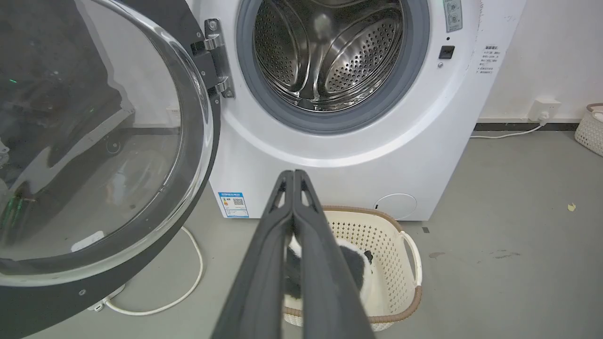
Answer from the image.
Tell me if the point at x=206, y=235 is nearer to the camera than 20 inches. No.
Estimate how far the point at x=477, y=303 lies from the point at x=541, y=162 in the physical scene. 29.5 inches.
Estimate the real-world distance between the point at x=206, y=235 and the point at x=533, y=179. 45.7 inches.
